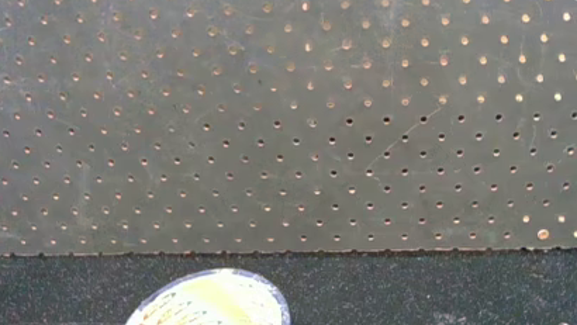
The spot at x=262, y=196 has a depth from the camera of 352 millimeters.
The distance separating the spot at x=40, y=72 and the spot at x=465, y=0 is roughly 296 millimeters.
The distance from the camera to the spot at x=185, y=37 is 324 millimeters.
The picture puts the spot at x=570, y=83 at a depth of 290 millimeters.
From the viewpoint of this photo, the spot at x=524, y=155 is 309 millimeters away.
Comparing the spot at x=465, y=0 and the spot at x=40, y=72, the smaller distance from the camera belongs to the spot at x=465, y=0.
